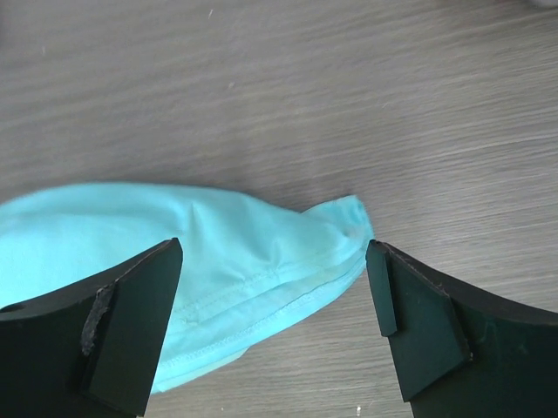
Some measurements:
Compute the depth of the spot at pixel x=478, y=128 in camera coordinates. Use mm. 258 millimeters
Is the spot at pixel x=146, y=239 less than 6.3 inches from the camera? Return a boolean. False
